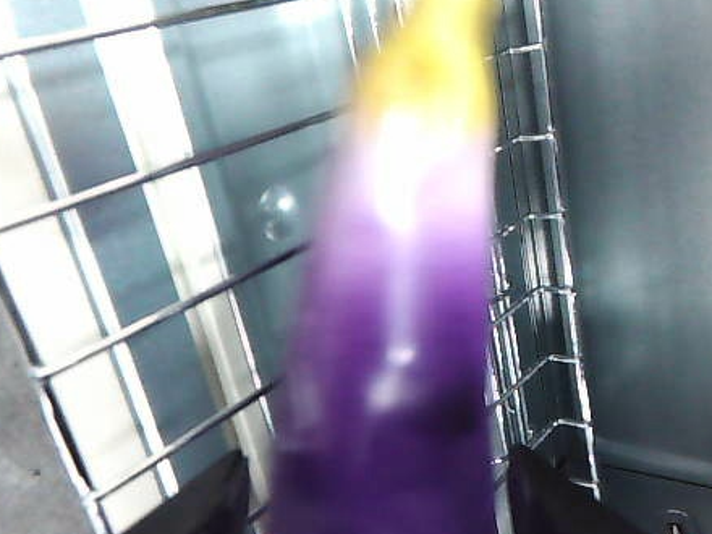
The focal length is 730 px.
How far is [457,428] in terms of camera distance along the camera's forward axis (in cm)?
12.1

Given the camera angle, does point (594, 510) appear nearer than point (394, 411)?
Yes

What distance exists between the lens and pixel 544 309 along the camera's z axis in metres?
0.31

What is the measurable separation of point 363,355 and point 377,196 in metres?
0.03

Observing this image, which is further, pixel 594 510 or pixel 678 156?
pixel 678 156

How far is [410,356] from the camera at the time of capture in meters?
0.12

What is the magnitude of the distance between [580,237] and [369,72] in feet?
0.64

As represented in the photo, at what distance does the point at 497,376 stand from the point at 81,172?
0.594 ft

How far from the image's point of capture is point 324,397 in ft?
0.40

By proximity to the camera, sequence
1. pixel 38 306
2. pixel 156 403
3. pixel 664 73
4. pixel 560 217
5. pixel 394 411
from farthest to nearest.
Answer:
pixel 560 217 > pixel 664 73 > pixel 156 403 > pixel 38 306 > pixel 394 411

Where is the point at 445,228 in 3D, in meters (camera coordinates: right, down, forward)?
(0.015, -0.006, 0.123)

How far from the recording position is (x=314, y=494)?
4.76 inches

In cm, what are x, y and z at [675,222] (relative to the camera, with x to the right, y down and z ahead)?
(12.4, -1.7, 28.2)

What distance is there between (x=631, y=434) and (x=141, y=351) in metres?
0.23

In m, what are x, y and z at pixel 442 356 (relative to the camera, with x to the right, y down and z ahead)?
(0.015, 0.015, 0.121)

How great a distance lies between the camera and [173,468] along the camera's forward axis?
211mm

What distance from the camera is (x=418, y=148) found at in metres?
0.12

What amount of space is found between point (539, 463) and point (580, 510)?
0.02m

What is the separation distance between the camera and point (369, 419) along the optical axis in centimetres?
11.9

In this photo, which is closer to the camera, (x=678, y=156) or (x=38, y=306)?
(x=38, y=306)

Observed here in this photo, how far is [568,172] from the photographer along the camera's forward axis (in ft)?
0.97

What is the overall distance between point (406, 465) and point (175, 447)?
0.364ft

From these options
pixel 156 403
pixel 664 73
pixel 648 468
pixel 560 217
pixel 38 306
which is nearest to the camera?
pixel 38 306
